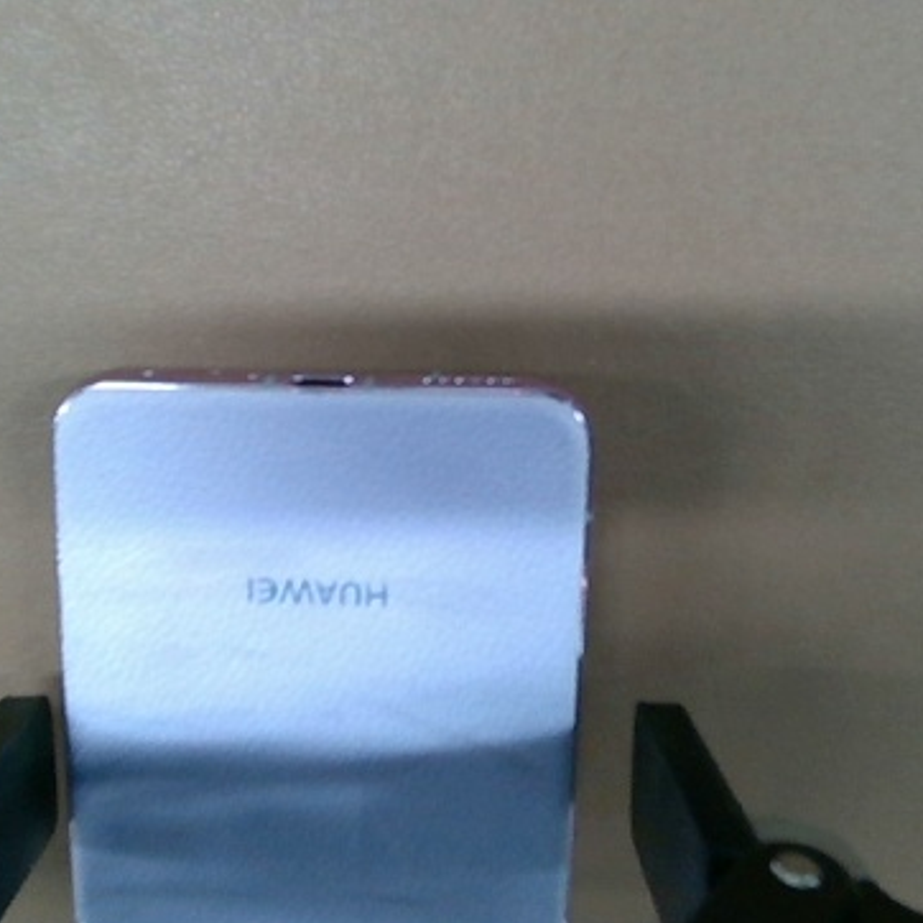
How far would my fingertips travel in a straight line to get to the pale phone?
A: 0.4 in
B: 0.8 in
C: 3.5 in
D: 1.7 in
D

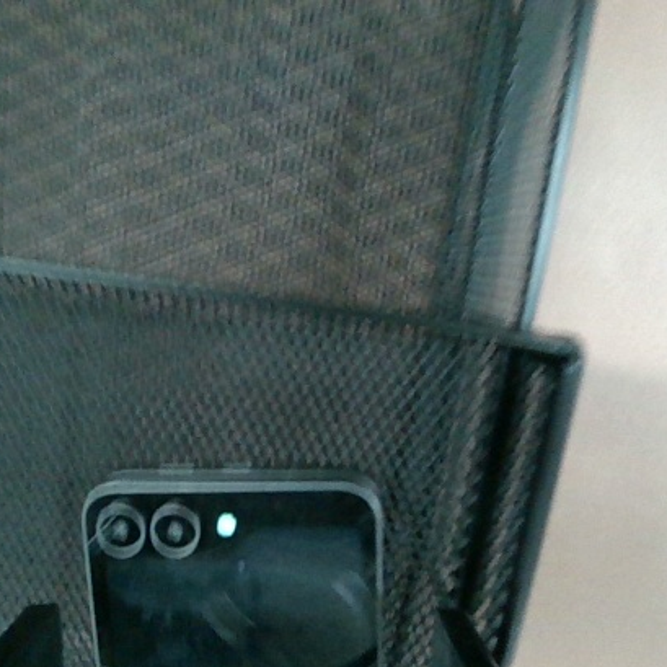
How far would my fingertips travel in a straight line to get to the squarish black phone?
0.4 in

